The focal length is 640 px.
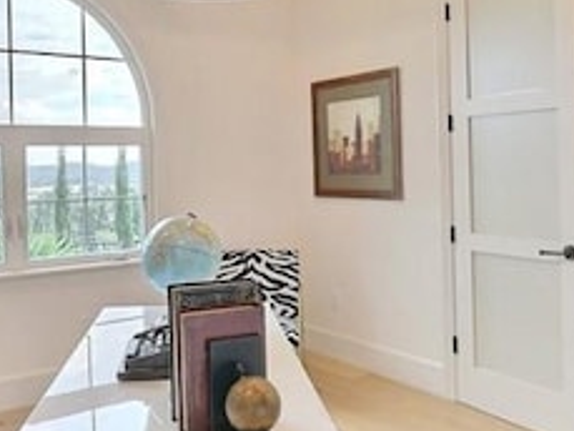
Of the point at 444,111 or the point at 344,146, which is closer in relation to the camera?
the point at 444,111

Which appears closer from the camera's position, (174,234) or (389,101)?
(174,234)

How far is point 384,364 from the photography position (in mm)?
4005

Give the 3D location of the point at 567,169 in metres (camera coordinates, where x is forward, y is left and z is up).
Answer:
(3.00, -1.24, 0.22)

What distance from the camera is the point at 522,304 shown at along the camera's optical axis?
329cm

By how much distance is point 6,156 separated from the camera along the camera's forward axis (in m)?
3.36

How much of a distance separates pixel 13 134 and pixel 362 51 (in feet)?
6.99

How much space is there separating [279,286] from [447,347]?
3.23 ft

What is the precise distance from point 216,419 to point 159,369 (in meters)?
0.48

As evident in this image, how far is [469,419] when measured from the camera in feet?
11.1

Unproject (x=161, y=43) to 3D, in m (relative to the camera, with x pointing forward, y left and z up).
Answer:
(3.89, 0.80, 1.08)

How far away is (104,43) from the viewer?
12.2 ft

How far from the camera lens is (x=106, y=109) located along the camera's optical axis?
3.73 meters

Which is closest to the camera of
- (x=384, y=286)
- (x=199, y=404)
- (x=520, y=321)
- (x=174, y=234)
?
(x=199, y=404)

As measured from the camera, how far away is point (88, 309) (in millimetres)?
3672

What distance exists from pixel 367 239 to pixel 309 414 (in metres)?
2.59

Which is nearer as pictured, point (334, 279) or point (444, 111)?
point (444, 111)

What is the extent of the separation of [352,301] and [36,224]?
6.57 ft

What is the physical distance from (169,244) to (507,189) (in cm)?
200

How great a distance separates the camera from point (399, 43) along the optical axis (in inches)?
148

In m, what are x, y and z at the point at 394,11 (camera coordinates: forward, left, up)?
(3.76, -0.61, 1.21)

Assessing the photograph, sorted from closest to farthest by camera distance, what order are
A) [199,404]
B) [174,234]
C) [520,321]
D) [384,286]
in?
[199,404]
[174,234]
[520,321]
[384,286]

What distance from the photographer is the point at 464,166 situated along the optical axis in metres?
3.47
